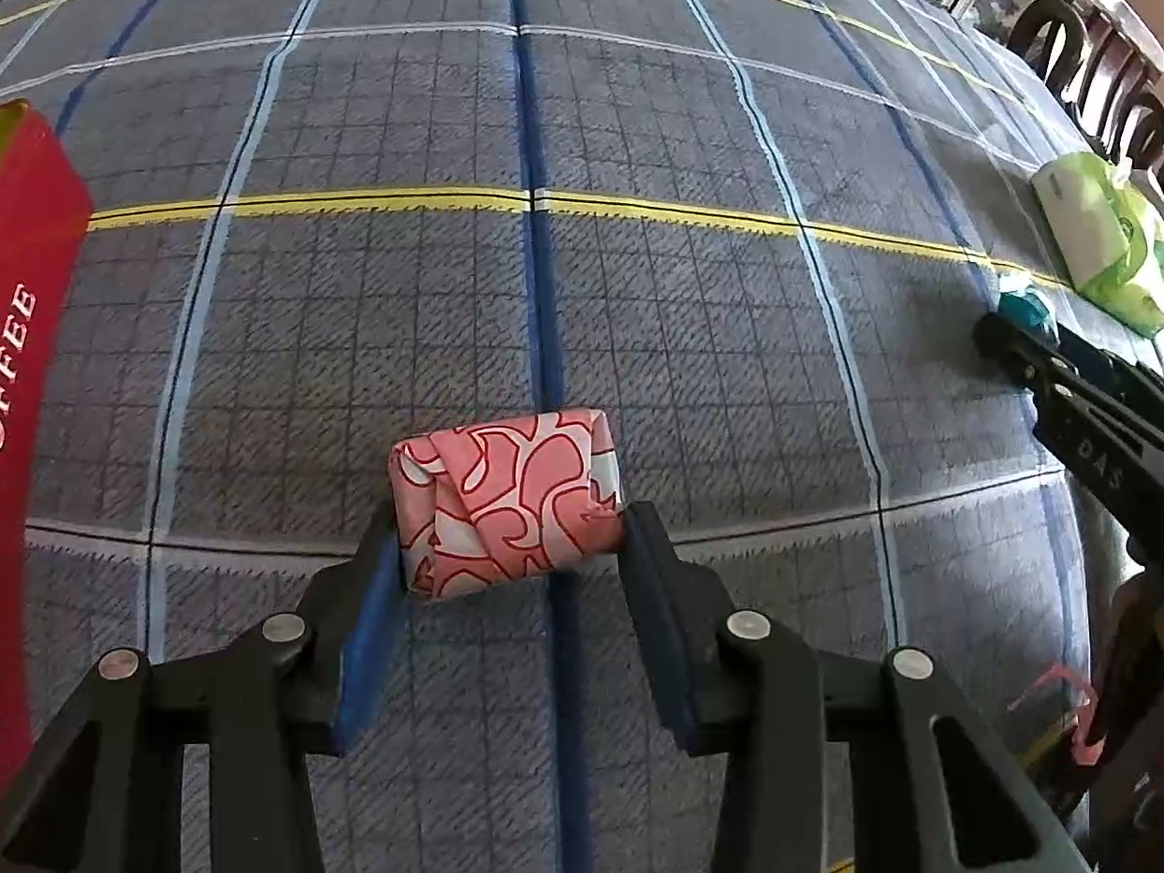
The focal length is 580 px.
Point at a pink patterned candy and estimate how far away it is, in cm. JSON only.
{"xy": [506, 501], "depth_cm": 10.7}
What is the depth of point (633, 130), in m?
0.205
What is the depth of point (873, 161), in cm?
22.5
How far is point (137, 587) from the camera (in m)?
0.116
